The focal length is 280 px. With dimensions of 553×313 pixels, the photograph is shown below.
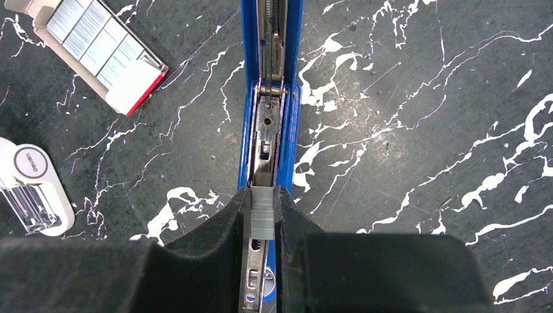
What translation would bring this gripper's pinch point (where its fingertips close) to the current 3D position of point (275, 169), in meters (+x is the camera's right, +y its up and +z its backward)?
(0.007, 0.012, -0.003)

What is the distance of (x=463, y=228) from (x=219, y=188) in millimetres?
161

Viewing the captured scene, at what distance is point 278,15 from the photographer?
0.111 m

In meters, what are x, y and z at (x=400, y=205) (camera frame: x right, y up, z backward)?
(0.079, -0.030, -0.180)

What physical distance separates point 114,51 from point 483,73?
0.212m

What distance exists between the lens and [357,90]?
16.5cm

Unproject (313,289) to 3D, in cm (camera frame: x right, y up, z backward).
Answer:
(0.4, -1.4, -3.1)

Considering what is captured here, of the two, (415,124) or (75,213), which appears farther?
(75,213)

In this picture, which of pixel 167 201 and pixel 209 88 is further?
pixel 167 201

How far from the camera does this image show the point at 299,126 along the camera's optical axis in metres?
0.173

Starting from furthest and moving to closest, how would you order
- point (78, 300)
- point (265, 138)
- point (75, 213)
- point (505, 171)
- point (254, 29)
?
point (75, 213) > point (505, 171) > point (265, 138) > point (254, 29) > point (78, 300)

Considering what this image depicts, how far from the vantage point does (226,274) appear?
0.069 meters

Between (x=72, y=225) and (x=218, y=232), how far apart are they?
178 mm

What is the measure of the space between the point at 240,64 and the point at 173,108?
0.051 m

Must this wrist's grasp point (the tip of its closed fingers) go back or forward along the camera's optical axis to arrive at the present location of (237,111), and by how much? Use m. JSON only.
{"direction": "forward", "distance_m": 0.025}

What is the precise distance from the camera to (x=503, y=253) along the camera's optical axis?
18.2 cm

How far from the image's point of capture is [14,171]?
170 mm

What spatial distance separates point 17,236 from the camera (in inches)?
8.30

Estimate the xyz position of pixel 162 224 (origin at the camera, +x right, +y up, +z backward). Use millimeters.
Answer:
(-81, -46, -198)

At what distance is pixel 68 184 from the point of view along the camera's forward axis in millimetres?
197

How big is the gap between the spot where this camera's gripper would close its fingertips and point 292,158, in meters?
0.028

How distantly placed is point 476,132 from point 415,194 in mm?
50

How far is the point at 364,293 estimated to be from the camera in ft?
0.098

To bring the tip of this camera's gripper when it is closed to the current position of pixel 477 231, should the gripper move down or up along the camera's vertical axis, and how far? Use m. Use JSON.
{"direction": "down", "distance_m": 0.029}

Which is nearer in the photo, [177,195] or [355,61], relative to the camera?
[355,61]

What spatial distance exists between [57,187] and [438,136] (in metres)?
0.251

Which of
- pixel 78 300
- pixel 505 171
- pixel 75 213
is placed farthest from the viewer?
pixel 75 213
